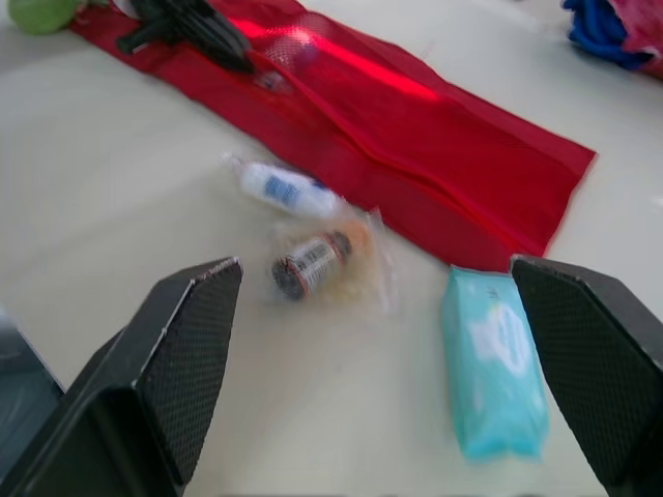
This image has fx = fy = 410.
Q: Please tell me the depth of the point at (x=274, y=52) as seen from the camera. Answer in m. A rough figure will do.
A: 0.33 m
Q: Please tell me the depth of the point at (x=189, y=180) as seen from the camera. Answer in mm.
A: 266 mm
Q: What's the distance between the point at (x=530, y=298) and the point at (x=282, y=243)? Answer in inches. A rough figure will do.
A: 7 in
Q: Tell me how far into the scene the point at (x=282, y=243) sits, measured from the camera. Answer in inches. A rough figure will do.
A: 10 in
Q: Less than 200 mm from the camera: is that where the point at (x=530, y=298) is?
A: Yes
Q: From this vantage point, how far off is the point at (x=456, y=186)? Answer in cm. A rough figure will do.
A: 28 cm
